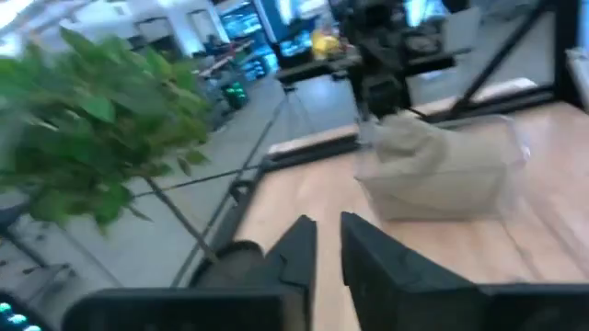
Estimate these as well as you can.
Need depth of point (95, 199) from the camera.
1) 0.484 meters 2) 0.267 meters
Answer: 2
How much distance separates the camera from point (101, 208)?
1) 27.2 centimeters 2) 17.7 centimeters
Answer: 1
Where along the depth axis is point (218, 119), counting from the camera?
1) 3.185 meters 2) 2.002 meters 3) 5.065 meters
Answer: 3
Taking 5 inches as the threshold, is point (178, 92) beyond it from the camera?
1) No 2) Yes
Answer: 2
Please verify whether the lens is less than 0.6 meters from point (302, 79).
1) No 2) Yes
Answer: 1
